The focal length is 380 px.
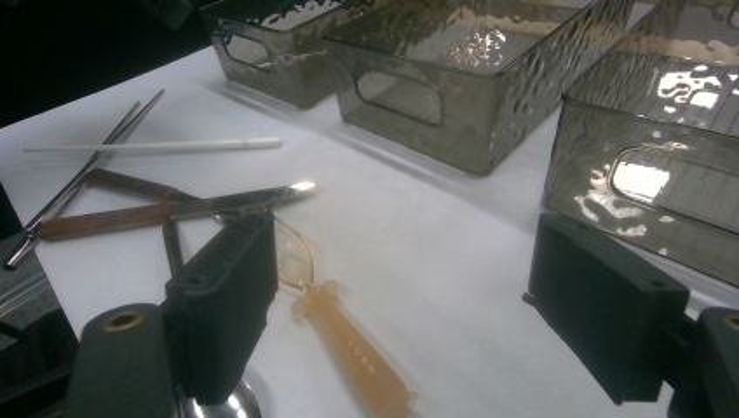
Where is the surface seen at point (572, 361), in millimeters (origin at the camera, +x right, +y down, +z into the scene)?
(93, 70, 172)

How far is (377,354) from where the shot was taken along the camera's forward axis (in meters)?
0.176

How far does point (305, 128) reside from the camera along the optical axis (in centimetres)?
34.8

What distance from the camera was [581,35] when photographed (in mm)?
288

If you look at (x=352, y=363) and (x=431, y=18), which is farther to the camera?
(x=431, y=18)

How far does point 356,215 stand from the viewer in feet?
0.846

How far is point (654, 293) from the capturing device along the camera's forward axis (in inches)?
2.61

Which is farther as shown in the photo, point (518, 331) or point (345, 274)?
point (345, 274)

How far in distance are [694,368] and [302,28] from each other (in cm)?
34.0

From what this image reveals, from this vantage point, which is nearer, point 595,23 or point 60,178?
point 595,23

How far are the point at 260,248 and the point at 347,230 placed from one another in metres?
0.162

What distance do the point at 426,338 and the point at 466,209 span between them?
95 mm

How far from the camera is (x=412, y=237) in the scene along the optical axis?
23.7cm

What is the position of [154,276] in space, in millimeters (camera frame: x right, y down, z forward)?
(-137, 43, 241)

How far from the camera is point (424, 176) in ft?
0.911

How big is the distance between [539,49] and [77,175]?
0.384 meters

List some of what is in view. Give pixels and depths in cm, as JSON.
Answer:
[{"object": "amber plastic spoon", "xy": [349, 347], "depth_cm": 18.2}, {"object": "wooden-handled knife", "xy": [173, 211], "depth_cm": 27.2}]

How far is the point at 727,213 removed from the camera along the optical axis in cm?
16.9
